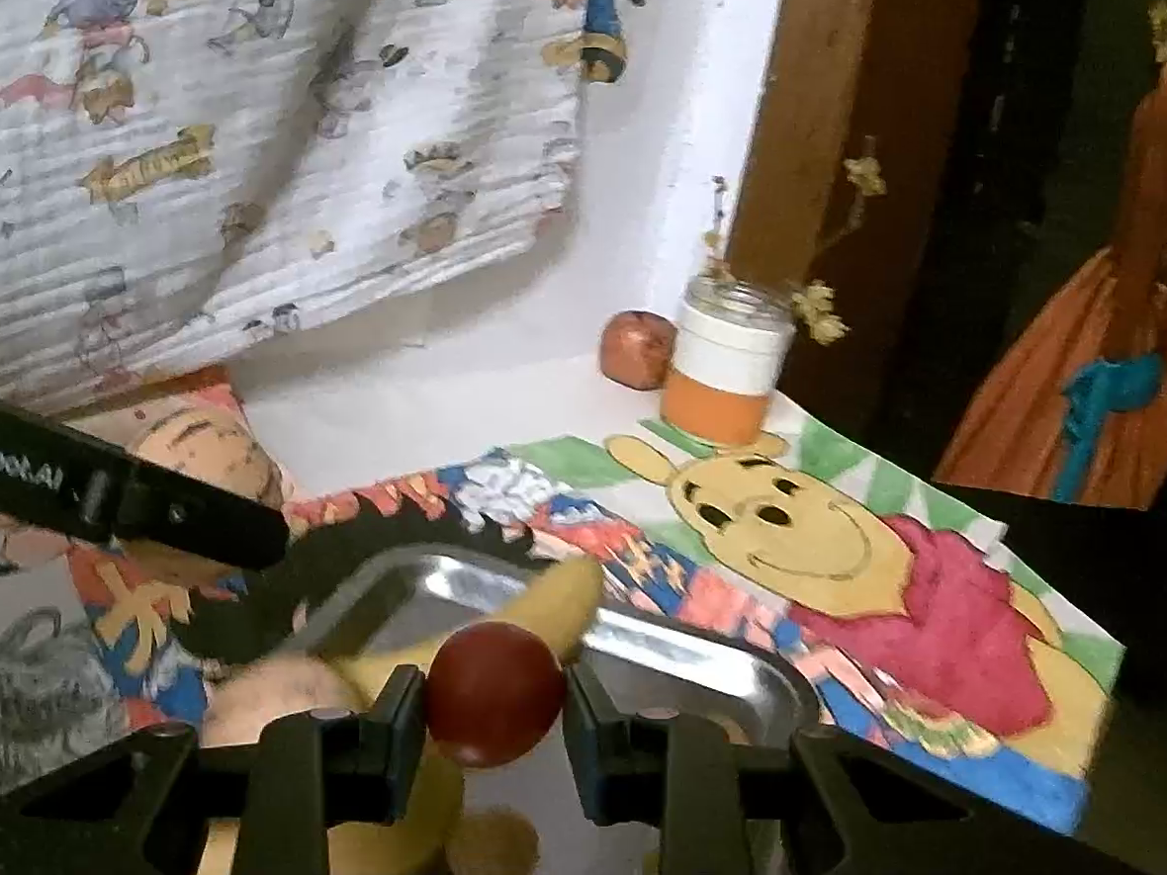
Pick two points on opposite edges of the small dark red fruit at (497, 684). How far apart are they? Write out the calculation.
Real size ≈ 2.7 cm
Opposite edges: (450, 756), (531, 634)
Apparent size = √((531 − 450)² + (756 − 634)²) = 146 px
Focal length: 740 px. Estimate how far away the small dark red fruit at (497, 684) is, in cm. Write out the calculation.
Depth = focal length × real size / apparent size = 740 × 2.7 / 146 = 13.7 cm
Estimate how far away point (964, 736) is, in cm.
25.3
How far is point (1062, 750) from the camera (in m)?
0.282
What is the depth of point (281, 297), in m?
0.411
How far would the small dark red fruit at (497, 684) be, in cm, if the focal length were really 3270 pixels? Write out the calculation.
Depth = focal length × real size / apparent size = 3270 × 2.7 / 146 = 60.5 cm
